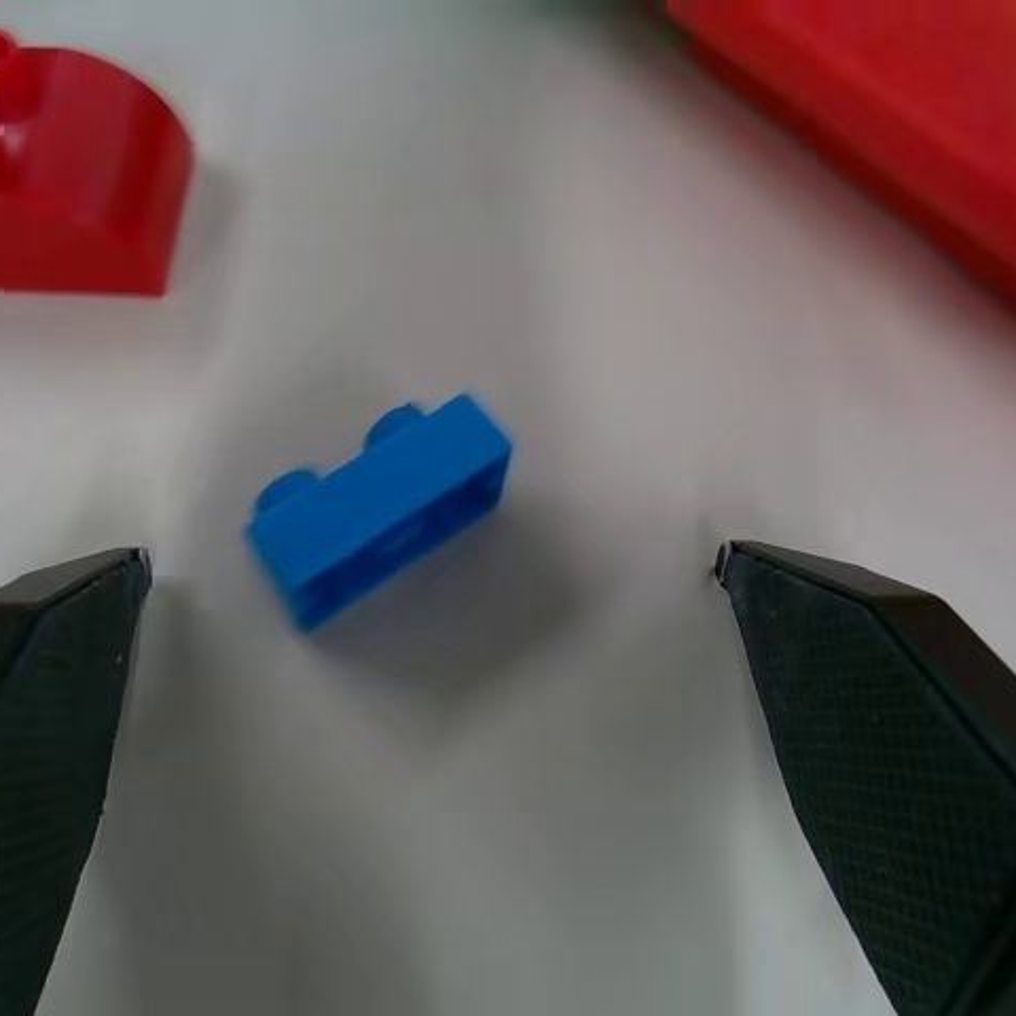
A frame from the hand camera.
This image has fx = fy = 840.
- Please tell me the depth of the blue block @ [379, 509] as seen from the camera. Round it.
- about 9 cm
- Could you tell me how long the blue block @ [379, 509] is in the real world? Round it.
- about 3 cm
